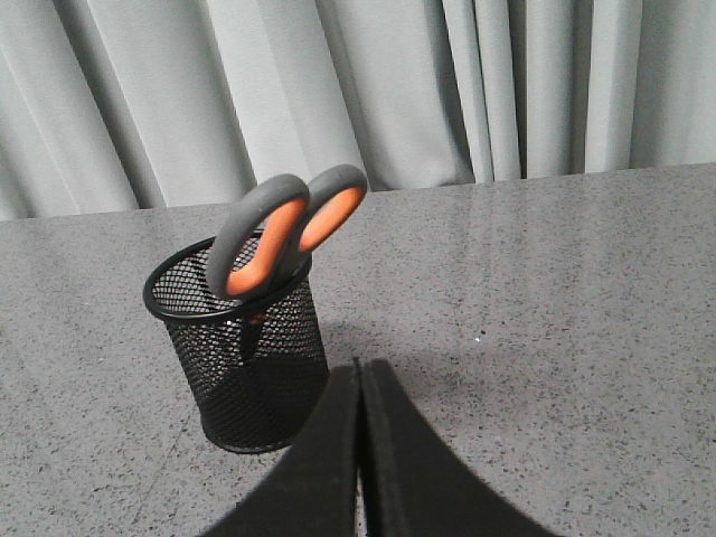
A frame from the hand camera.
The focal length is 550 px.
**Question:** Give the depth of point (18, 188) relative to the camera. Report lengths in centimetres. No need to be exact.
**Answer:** 71

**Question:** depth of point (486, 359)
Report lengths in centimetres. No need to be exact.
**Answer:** 34

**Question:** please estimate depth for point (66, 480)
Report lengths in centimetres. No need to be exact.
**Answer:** 31

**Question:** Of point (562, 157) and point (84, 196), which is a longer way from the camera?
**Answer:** point (84, 196)

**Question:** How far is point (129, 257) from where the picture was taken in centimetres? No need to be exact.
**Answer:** 54

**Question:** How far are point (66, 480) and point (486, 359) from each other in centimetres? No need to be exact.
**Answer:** 25

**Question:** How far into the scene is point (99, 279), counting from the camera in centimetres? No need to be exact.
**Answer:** 51

